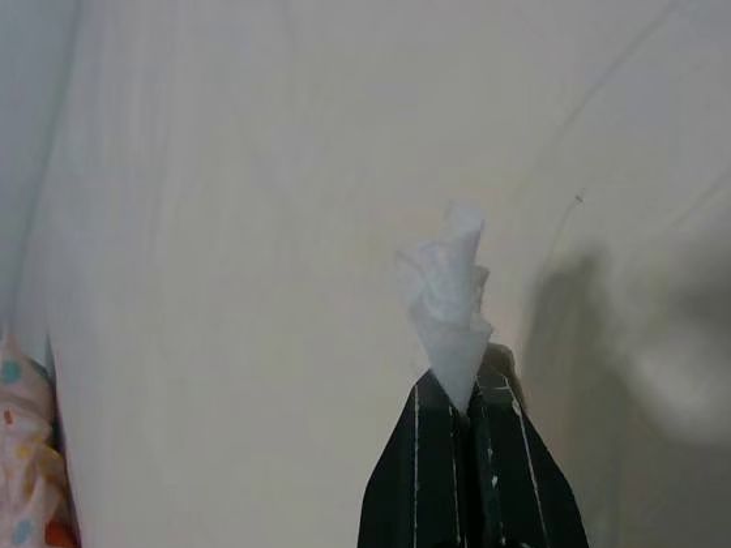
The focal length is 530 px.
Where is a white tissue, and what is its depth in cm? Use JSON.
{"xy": [441, 279], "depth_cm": 9.2}
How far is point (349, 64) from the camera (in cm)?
25.1
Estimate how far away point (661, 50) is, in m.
0.132
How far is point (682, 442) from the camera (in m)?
0.124
